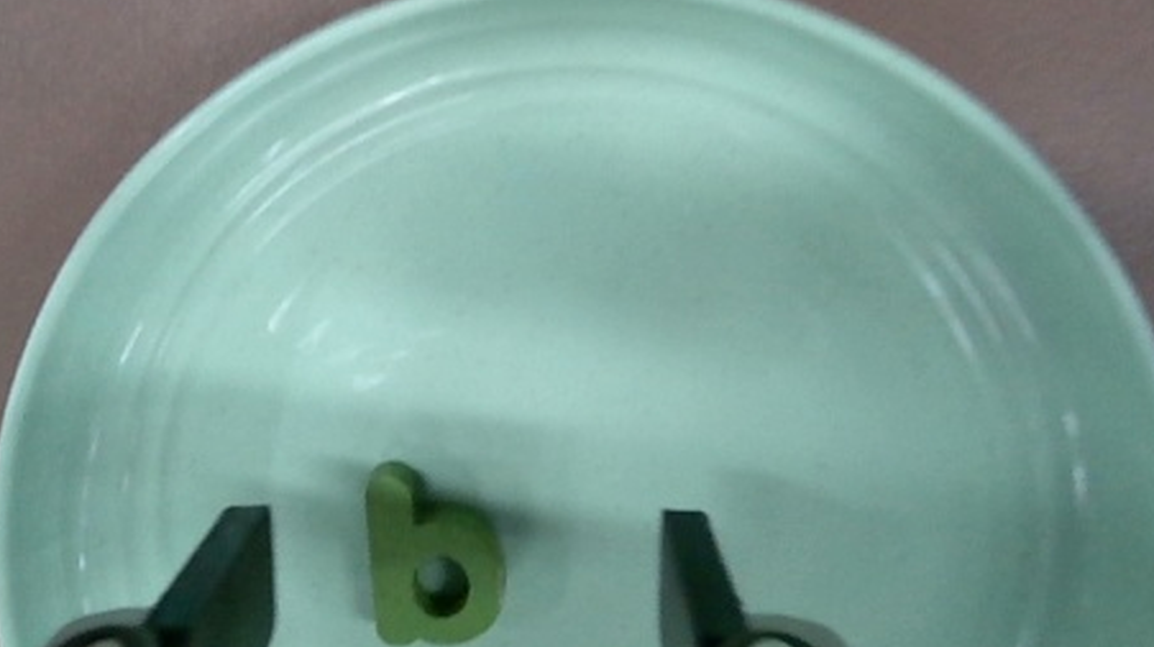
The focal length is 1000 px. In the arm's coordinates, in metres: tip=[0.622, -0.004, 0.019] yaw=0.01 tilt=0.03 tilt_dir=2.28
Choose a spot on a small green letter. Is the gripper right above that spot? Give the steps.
Small green letter: at (433, 551)
Spot straight below the gripper: (469, 557)
Gap right in the image ≈ -0.007 m
Gap up in the image ≈ 0.001 m
Image right, in the arm's axes = (cos(yaw), sin(yaw)) = (cos(0.01), sin(0.01)) = (1.000, 0.010)
Image up, in the arm's axes = (-sin(yaw), cos(yaw)) = (-0.010, 1.000)
Move = gap right × image right + gap up × image up = -0.007 × (1.000, 0.010) + 0.001 × (-0.010, 1.000) = (-0.007, 0.001) m
Target = tip + move = (0.622, -0.004) + (-0.007, 0.001) = (0.615, -0.003) m
Length of the move = √((-0.007)² + 0.001²) = 0.007 m
Lined up (within 0.02 m)? 0.007 < 0.02, so yes
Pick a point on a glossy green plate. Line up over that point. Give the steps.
Glossy green plate: at (605, 249)
Spot straight below the gripper: (469, 557)
Gap right in the image ≈ 0.026 m
Gap up in the image ≈ 0.055 m
Image right, in the arm's axes = (cos(yaw), sin(yaw)) = (cos(0.01), sin(0.01)) = (1.000, 0.010)
Image up, in the arm's axes = (-sin(yaw), cos(yaw)) = (-0.010, 1.000)
Move = gap right × image right + gap up × image up = 0.026 × (1.000, 0.010) + 0.055 × (-0.010, 1.000) = (0.025, 0.055) m
Target = tip + move = (0.622, -0.004) + (0.025, 0.055) = (0.647, 0.051) m
Length of the move = √(0.025² + 0.055²) = 0.060 m
Lined up already (within 0.02 m)? 0.060 ≥ 0.02, so no
